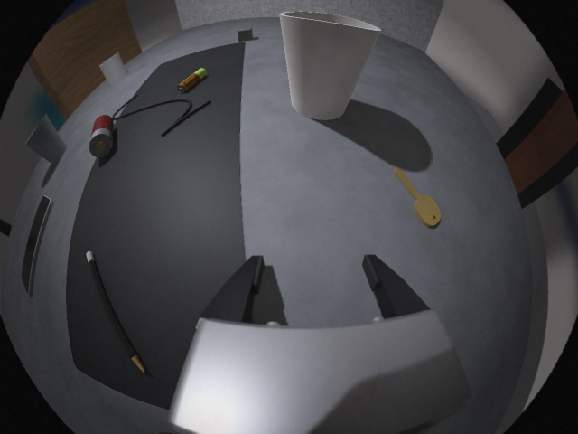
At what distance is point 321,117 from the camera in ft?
0.512

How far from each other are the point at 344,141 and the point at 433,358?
156 millimetres

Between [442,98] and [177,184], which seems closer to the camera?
[177,184]

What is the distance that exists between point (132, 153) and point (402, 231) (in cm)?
25.9

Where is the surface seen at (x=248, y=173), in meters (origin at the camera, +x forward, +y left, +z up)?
(0.132, 0.029, 0.032)

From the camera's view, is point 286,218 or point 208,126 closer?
point 286,218

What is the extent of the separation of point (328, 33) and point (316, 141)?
0.285 ft

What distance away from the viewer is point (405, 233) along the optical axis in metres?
0.116

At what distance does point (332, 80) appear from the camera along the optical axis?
115 millimetres

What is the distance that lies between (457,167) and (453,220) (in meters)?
0.077

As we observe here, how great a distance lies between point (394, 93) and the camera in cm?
19.6

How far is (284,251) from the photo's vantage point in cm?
11.1

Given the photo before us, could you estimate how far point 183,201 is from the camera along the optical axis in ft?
0.400

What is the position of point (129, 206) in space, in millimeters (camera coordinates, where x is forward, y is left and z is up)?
(120, 134, 9)

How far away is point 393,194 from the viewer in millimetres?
128

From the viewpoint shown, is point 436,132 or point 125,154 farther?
point 436,132

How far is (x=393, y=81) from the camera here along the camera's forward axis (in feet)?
0.703
